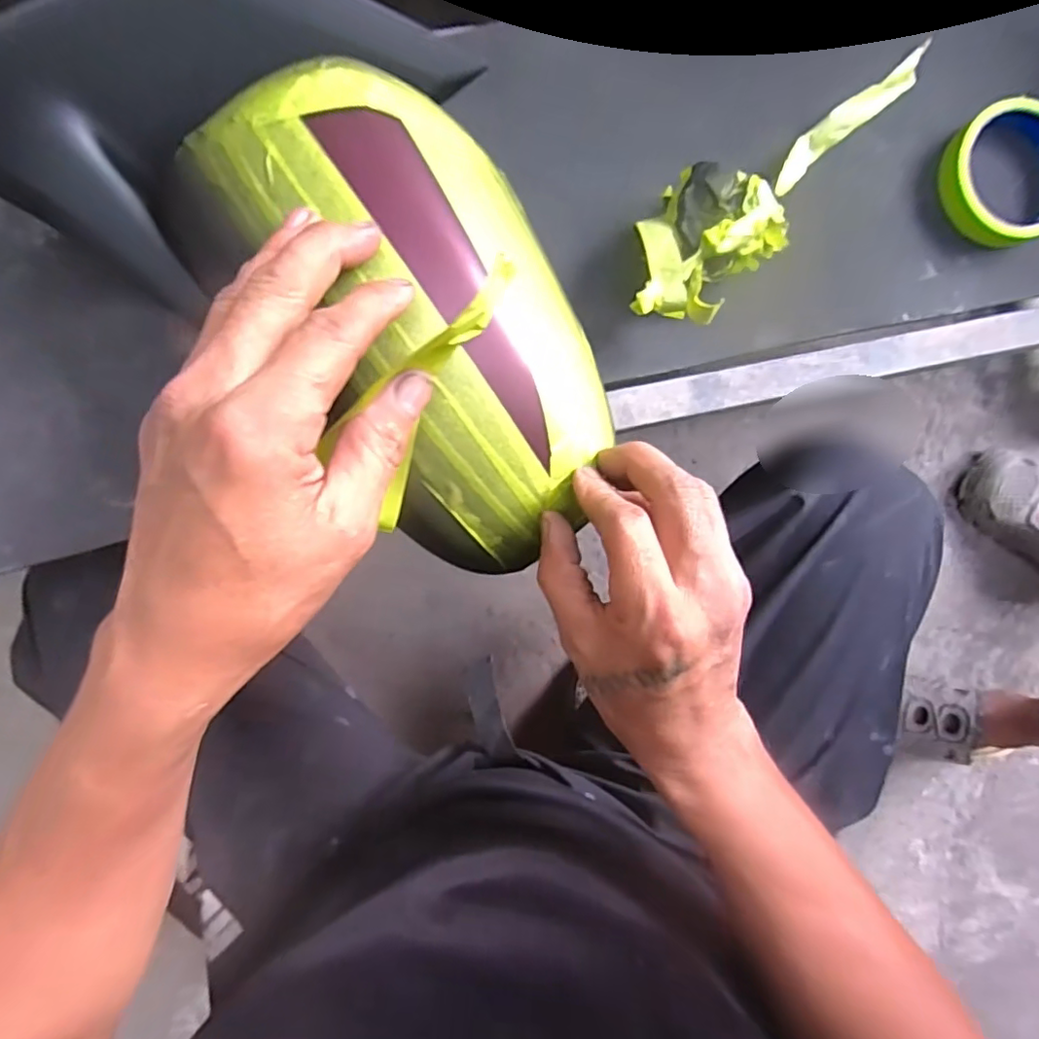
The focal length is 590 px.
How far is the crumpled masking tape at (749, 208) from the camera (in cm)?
36.3
